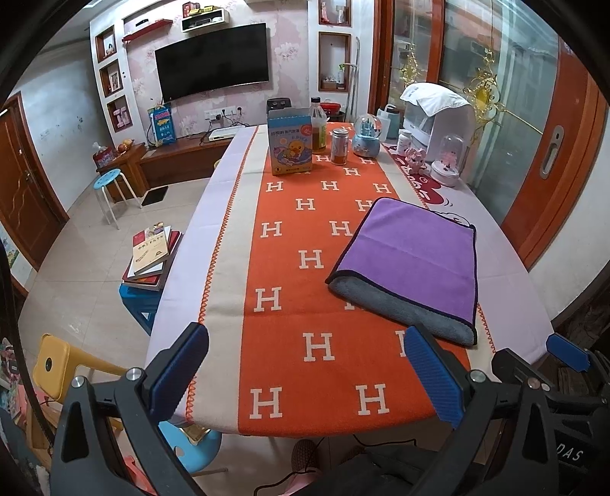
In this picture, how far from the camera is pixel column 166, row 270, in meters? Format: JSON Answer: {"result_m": 0.697}
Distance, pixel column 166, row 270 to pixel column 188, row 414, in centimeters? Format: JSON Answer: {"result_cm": 56.1}
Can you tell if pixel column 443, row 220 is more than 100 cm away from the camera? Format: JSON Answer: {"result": false}
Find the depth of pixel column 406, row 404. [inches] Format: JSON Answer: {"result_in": 10.5}
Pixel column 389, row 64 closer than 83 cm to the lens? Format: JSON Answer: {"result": false}
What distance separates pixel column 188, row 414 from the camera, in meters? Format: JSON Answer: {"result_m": 0.258}
